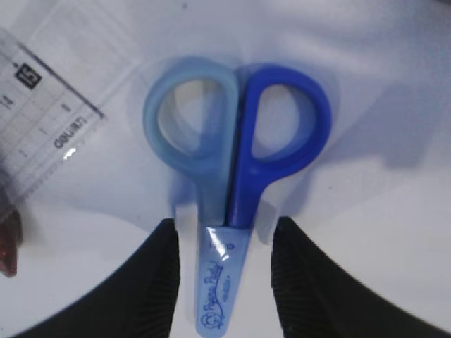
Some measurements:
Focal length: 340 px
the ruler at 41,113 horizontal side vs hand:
left
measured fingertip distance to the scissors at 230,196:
0.6 in
